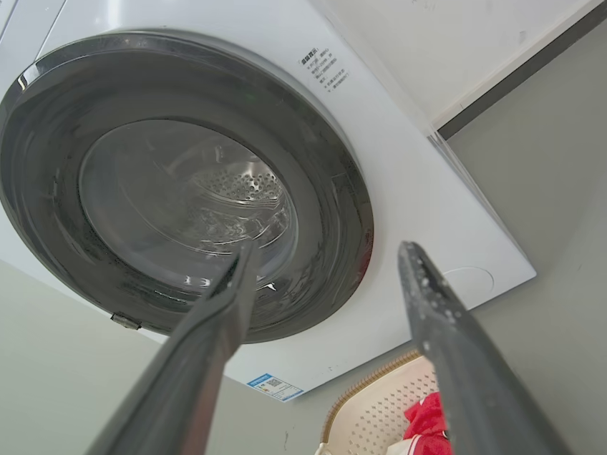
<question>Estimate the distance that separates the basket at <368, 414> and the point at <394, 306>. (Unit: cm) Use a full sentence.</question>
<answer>The direct distance between the basket at <368, 414> and the point at <394, 306> works out to 18.0 cm.</answer>
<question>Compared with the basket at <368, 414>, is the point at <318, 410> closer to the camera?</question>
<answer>no</answer>
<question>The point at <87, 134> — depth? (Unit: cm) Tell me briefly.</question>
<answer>The point at <87, 134> is at a depth of 42.3 cm.</answer>
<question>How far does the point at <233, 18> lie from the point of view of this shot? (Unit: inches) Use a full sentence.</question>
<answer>Measured from the camera, the point at <233, 18> is 14.0 in away.</answer>
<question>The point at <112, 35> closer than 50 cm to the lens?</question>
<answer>yes</answer>
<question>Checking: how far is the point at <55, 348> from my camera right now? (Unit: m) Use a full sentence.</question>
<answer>The point at <55, 348> has a depth from the camera of 1.243 m.</answer>
